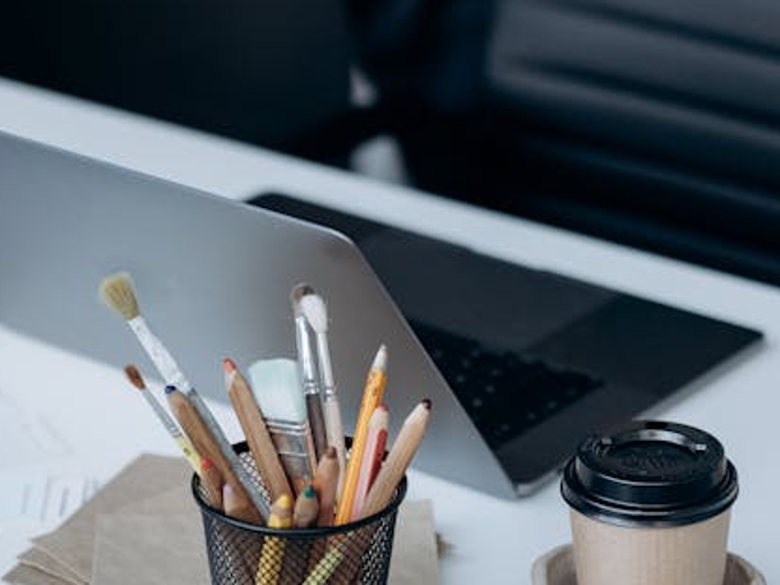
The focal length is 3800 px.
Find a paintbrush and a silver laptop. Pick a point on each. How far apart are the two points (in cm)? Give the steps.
Paintbrush: at (175, 381), depth ~ 128.1 cm
Silver laptop: at (252, 265), depth ~ 139.7 cm
Offset across the image ~ 5.1 cm
Depth offset = 139.7 - 128.1 = 11.6 cm
Total distance = sqrt(offset across the image**2 + depth offset**2) = sqrt(5.1**2 + 11.6**2) = 12.7 cm
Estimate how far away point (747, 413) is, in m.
1.530
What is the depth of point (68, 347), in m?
1.581
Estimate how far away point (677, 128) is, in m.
2.042
